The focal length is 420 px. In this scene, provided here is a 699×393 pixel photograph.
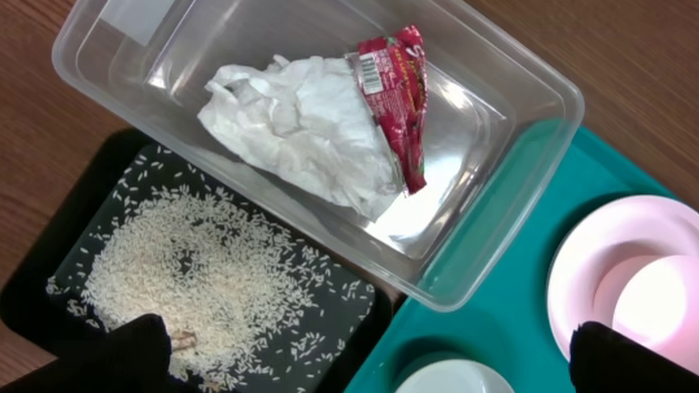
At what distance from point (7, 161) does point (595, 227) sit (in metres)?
0.526

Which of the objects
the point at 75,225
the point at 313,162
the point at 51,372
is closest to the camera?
the point at 51,372

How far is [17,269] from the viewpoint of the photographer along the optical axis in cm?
37.4

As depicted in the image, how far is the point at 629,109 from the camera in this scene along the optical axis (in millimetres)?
392

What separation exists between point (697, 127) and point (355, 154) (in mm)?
345

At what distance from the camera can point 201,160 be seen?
28.4 cm

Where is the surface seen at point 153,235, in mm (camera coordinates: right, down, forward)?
(-170, 34, 377)

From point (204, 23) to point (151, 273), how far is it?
222mm

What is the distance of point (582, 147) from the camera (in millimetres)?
385

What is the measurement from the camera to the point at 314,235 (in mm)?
297

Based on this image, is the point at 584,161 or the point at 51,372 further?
the point at 584,161

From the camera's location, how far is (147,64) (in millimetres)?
358

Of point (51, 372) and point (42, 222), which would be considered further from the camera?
point (42, 222)

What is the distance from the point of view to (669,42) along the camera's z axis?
38.9 centimetres

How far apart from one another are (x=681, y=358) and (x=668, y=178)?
0.177m

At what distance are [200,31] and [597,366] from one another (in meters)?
0.380

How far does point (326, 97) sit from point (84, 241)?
0.799 feet

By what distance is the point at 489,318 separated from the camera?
0.395 metres

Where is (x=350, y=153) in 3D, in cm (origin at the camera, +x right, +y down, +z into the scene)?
(0.1, -3.5, 34.9)

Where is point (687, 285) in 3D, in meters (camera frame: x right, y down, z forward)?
(0.328, 0.087, 0.388)

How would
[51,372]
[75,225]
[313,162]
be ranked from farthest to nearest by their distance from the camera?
1. [75,225]
2. [313,162]
3. [51,372]

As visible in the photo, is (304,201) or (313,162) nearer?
(313,162)

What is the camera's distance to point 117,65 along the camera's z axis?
1.081ft
